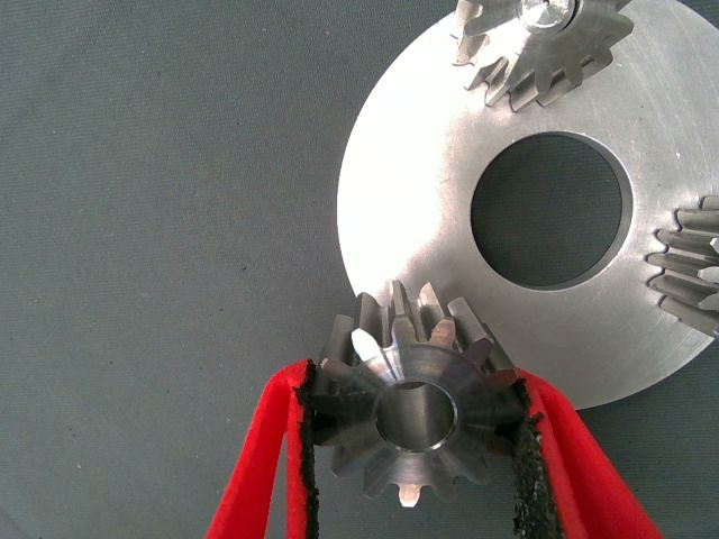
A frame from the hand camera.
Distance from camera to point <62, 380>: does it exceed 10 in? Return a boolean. false
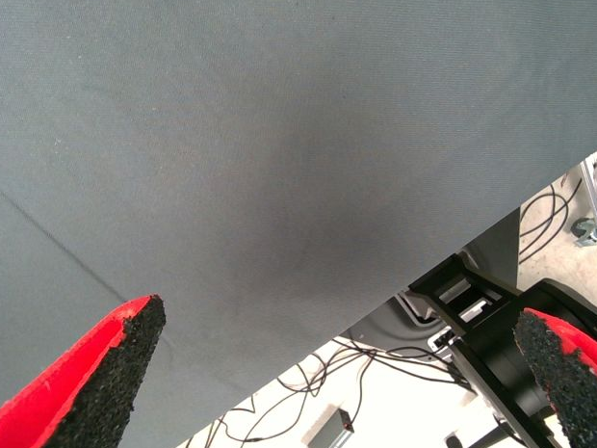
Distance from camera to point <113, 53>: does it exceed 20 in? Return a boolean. false
